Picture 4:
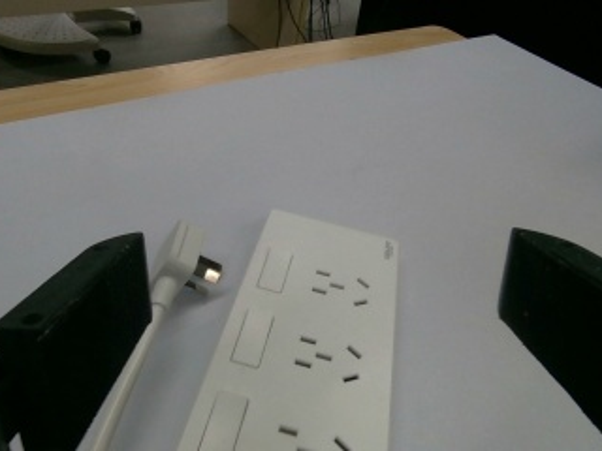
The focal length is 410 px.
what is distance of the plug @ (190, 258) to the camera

about 21.7 centimetres

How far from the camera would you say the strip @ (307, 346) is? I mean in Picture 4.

about 20.0 centimetres

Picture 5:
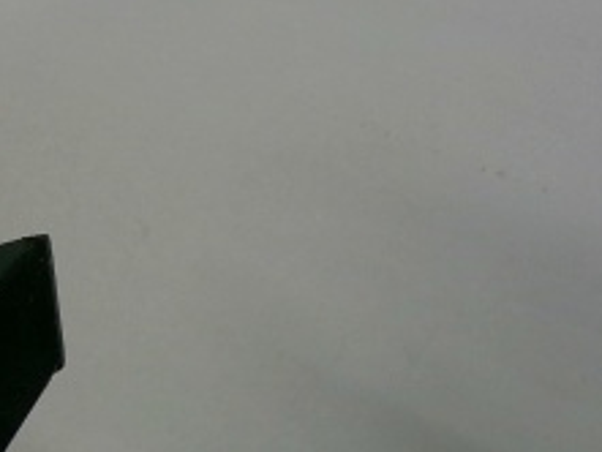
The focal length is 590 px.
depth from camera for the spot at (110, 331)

about 17.0 centimetres

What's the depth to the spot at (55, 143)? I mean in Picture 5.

about 23.0 centimetres

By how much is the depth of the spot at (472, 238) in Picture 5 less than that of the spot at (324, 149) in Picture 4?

18.3 centimetres

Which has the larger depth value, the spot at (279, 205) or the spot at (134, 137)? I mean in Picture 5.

the spot at (134, 137)

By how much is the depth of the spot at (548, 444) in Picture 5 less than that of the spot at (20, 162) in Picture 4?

15.4 centimetres

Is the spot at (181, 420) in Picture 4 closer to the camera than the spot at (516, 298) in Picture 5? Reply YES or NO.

NO

